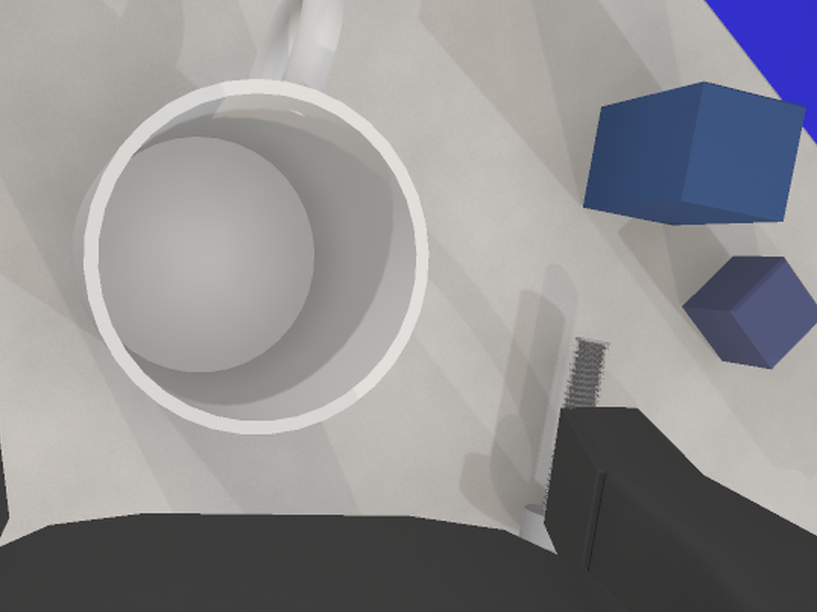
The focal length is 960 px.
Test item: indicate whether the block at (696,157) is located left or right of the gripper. right
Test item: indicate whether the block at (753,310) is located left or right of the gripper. right
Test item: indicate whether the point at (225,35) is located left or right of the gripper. left
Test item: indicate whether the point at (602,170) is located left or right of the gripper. right
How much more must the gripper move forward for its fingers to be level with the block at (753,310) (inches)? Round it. 7
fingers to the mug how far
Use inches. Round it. 7
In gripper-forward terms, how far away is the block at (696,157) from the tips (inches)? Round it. 6
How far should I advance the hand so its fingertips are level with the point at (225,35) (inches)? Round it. 8
